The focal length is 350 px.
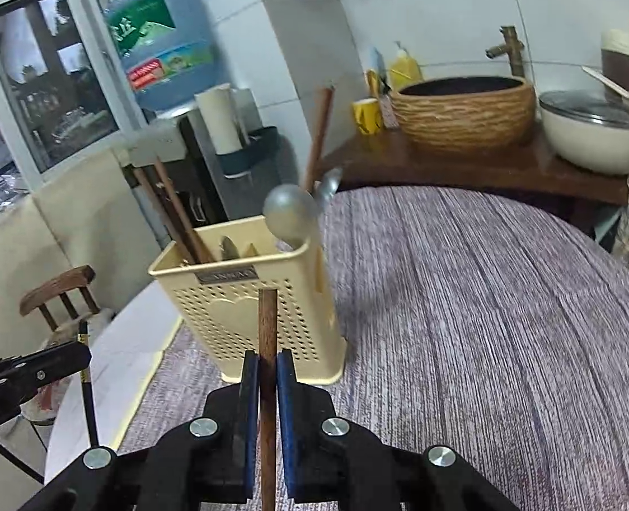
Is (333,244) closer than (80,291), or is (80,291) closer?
(333,244)

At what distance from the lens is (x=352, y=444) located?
0.066m

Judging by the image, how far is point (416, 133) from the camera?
0.744 m

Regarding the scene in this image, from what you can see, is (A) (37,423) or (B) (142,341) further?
(A) (37,423)

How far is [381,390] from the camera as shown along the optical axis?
29.6cm

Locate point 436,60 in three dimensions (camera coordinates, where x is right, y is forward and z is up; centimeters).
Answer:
(40.8, 92.7, 62.1)

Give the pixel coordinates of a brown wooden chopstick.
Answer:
(266,415)

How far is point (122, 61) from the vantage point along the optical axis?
749 mm

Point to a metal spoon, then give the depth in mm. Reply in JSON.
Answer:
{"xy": [291, 216], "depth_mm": 226}

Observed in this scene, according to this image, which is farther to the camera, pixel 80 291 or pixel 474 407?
pixel 80 291

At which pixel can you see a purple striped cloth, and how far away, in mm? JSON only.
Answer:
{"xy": [489, 332], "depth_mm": 314}

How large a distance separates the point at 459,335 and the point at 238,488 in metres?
0.313

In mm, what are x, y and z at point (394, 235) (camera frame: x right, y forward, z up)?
(122, 511, 31)

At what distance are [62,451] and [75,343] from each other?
271mm

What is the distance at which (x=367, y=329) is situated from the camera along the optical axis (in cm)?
36.5

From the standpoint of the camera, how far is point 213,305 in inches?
10.96

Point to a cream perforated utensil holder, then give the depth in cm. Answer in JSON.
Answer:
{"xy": [249, 303], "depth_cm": 26.9}

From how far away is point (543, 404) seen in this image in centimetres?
22.8

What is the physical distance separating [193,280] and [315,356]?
127 millimetres

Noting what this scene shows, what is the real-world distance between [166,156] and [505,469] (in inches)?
36.72

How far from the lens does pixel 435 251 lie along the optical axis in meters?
0.452
